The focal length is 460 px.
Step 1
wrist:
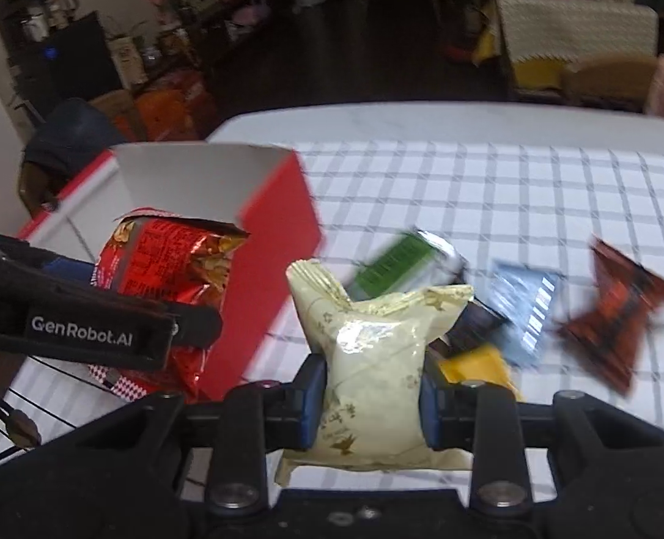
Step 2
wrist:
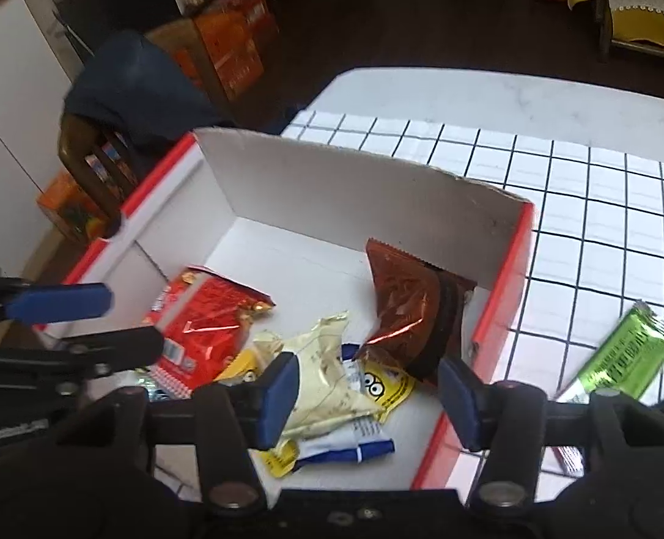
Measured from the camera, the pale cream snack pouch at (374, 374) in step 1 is 4.9 inches away.
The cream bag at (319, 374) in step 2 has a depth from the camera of 9.8 inches.
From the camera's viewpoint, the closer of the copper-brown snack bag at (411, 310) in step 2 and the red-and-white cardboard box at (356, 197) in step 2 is the copper-brown snack bag.
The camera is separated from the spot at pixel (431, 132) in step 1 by 22.4 inches.
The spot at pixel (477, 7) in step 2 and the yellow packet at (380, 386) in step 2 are 92.4 inches apart.
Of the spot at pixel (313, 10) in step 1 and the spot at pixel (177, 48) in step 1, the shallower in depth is the spot at pixel (177, 48) in step 1.
